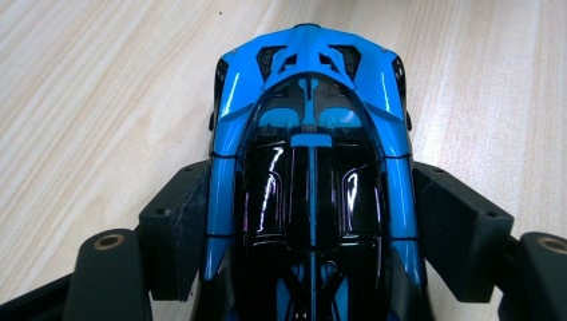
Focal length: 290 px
> How much is the distance from the wooden table at x=100, y=100 to the surface at x=174, y=272?
107 millimetres
> Camera-to-surface at x=174, y=272 range?
65 millimetres
> Now find how far the surface at x=363, y=214 is from the surface at x=383, y=20.
108 millimetres
> Of the two, the surface at x=439, y=218 and the wooden table at x=100, y=100, which is closest to the camera?
the surface at x=439, y=218
> If I'm looking through this camera, how far away is the surface at x=151, y=249?
64 millimetres
> Need depth of the surface at x=401, y=224 from the camera.
77 millimetres
> Depth reading at the surface at x=459, y=238?
67 millimetres
> Which is the more faraway one, the surface at x=383, y=20 or the surface at x=363, y=214?
the surface at x=383, y=20
